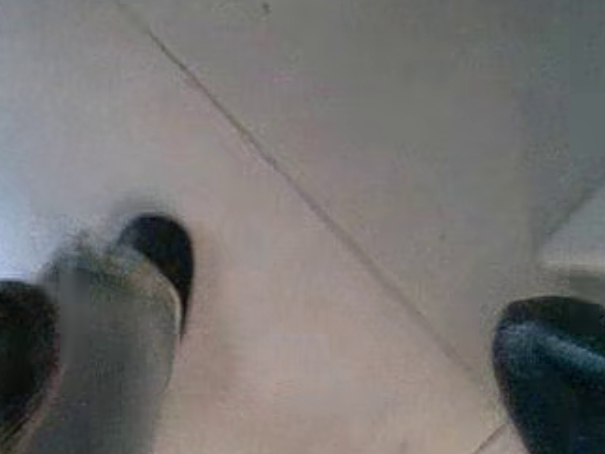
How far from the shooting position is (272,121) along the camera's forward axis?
2.087 feet

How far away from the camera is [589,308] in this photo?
0.091 metres

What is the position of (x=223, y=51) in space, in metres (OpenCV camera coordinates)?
(-0.067, -0.146, 0.633)

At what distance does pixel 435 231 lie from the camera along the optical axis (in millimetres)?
650

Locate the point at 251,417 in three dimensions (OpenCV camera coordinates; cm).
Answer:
(-4.3, 15.9, 63.4)

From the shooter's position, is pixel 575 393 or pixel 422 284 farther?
pixel 422 284

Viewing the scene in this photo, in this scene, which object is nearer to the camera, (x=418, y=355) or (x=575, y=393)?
(x=575, y=393)

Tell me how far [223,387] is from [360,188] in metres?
0.201

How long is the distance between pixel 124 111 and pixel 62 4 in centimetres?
10.4

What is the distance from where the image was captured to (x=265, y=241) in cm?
63.5

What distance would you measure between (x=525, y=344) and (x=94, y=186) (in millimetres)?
563

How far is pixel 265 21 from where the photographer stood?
2.087 ft

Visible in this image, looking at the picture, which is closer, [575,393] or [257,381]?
[575,393]

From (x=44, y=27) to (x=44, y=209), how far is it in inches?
6.00

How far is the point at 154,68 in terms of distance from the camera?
2.055 feet

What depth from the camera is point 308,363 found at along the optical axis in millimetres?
638

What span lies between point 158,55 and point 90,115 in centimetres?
7.5

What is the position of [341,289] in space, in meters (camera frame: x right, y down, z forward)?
(0.031, 0.052, 0.641)

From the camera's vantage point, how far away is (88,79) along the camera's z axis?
620 mm

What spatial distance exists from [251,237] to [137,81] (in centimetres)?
16.1

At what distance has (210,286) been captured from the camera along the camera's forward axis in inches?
24.78
